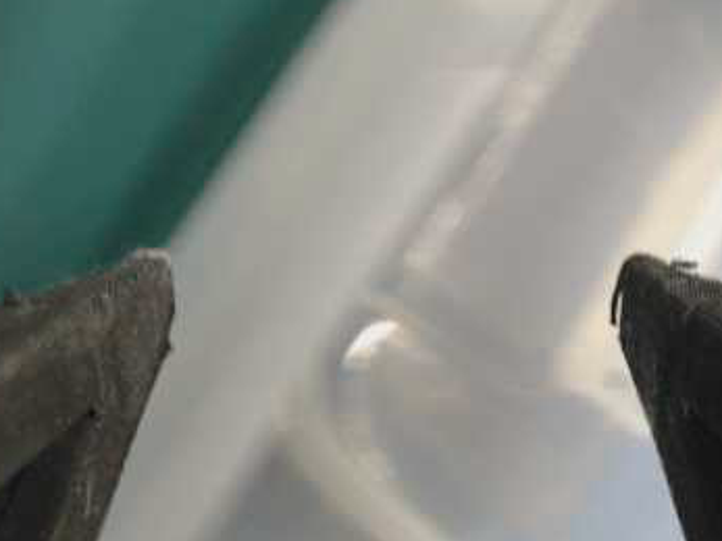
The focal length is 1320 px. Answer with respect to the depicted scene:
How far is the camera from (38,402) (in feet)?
0.405

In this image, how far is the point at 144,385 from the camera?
0.517 feet

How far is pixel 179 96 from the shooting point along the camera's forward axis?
207 millimetres

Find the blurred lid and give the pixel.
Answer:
(569, 165)

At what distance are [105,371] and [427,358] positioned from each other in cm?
9.6

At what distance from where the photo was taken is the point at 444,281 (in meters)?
0.230

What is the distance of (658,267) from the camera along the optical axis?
0.154 meters

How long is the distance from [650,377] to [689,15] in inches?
4.60

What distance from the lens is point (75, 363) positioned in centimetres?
13.4

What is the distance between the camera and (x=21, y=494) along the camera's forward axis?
0.454 ft

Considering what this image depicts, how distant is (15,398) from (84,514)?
0.086 feet

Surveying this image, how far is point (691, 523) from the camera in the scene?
139 millimetres

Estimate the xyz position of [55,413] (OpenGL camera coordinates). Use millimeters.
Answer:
(-30, -14, -129)

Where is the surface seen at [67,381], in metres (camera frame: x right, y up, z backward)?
(-0.029, -0.011, -0.131)

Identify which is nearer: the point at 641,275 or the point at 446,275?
the point at 641,275

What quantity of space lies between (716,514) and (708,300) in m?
0.022
